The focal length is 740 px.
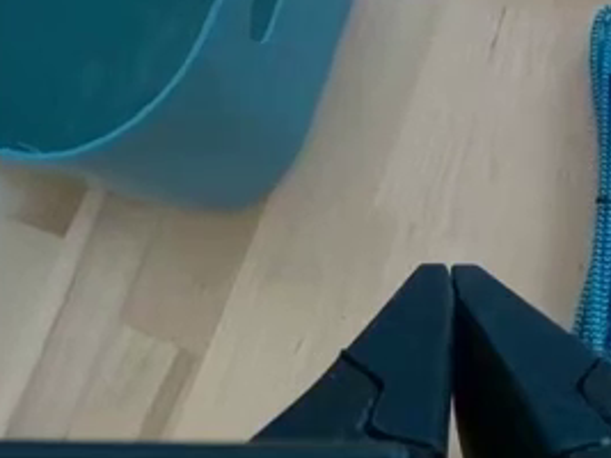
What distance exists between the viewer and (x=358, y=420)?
0.208 ft

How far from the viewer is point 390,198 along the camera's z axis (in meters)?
0.318

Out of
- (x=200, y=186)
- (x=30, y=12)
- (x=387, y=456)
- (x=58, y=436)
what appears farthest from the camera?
(x=30, y=12)

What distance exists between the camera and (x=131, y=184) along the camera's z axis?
27.0 cm

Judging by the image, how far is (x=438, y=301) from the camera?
90mm

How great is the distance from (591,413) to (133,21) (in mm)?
369

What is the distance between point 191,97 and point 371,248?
0.382 ft

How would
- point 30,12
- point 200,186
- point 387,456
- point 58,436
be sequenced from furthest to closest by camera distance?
1. point 30,12
2. point 58,436
3. point 200,186
4. point 387,456

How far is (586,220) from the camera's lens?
28.6 cm

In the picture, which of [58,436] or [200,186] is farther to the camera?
[58,436]

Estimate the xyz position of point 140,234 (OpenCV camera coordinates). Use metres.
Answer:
(-0.076, 0.002, 0.356)

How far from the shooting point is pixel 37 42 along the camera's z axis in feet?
1.345

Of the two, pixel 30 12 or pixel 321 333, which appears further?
pixel 30 12

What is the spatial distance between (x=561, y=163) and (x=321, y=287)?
113 mm

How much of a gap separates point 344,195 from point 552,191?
0.292 feet

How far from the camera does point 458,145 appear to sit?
1.028 feet

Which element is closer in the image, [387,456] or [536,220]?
[387,456]

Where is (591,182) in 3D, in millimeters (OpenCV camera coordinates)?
(116, -19, 290)

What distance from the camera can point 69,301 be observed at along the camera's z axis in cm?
35.9

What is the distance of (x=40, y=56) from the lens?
40.7 cm

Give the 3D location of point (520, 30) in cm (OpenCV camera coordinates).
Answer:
(9.6, -8.8, 31.7)

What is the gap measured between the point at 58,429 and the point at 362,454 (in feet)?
1.100

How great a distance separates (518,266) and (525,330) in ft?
0.721
